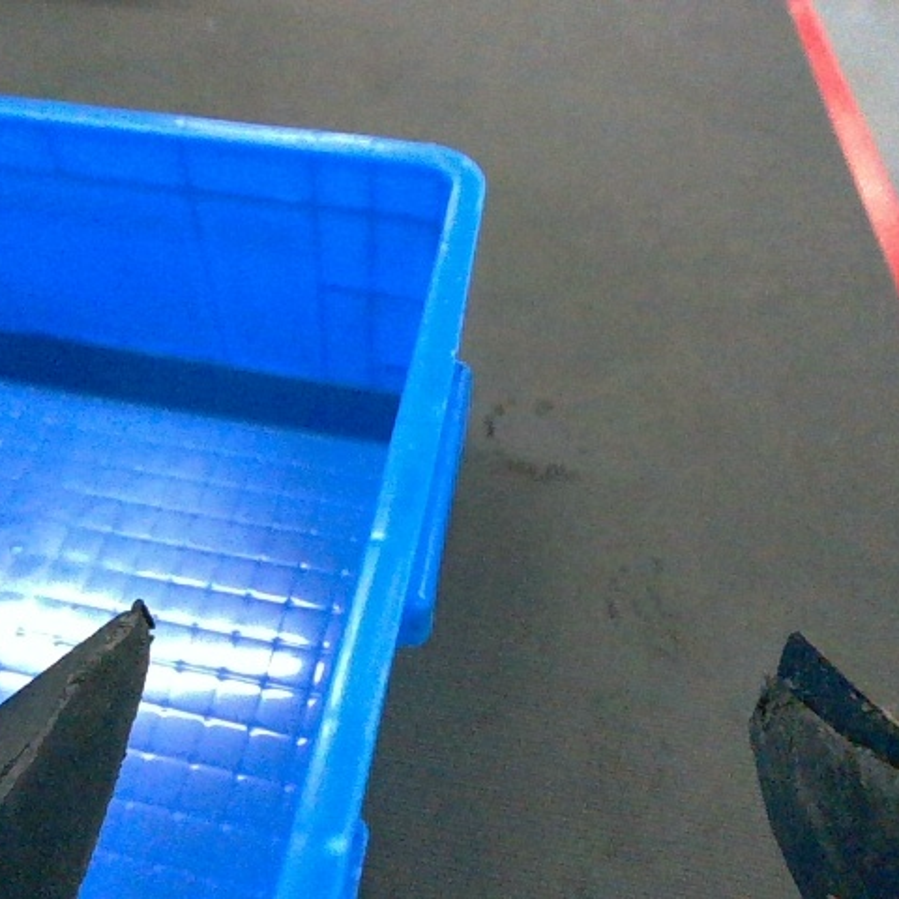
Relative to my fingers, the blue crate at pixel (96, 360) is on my left.
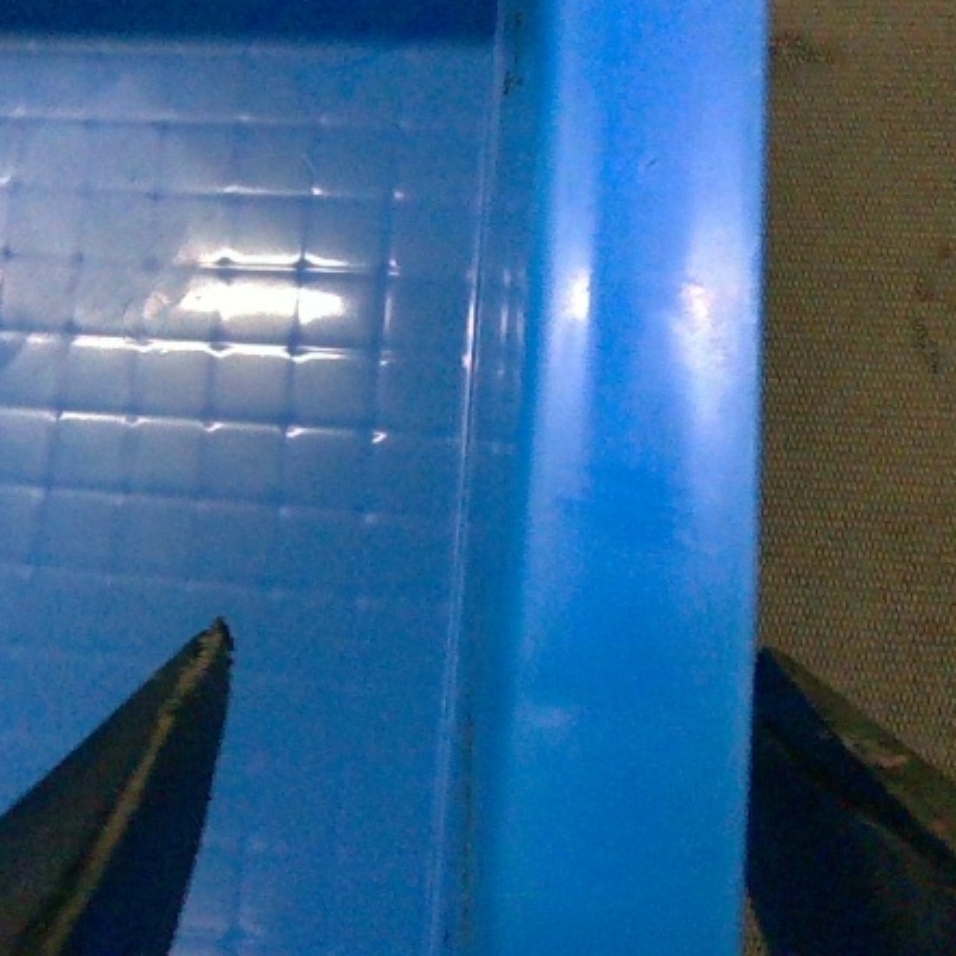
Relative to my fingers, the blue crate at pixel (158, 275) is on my left.
